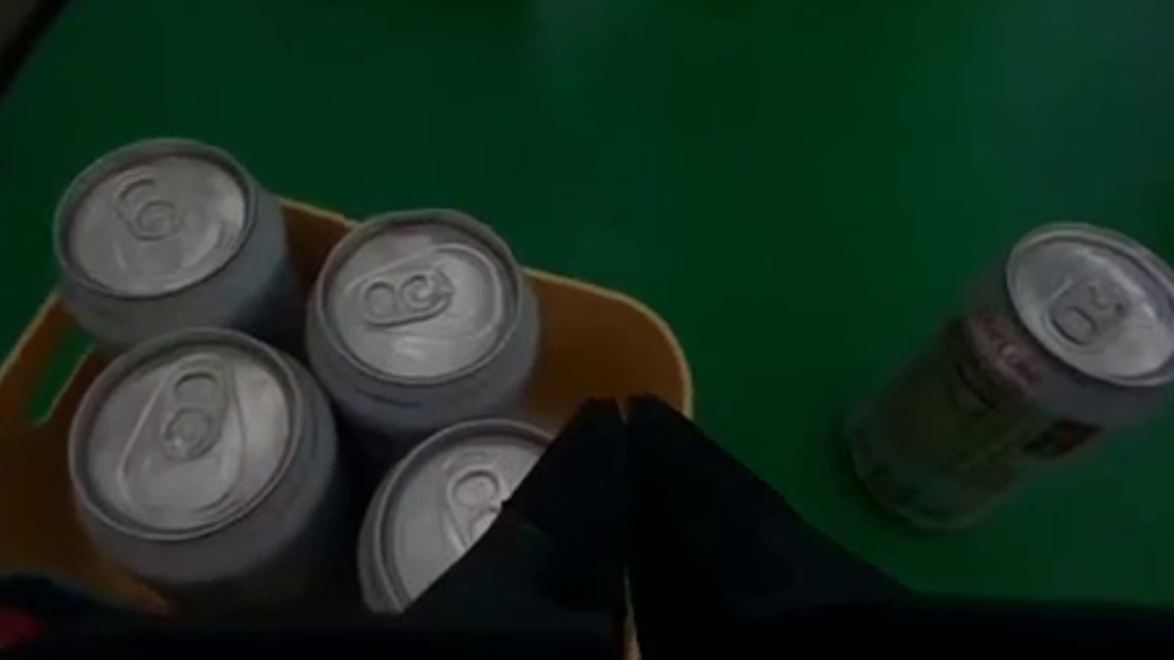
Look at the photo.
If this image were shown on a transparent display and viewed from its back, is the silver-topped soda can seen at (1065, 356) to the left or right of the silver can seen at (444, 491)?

Left.

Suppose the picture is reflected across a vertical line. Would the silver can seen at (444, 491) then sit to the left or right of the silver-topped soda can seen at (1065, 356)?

Right.

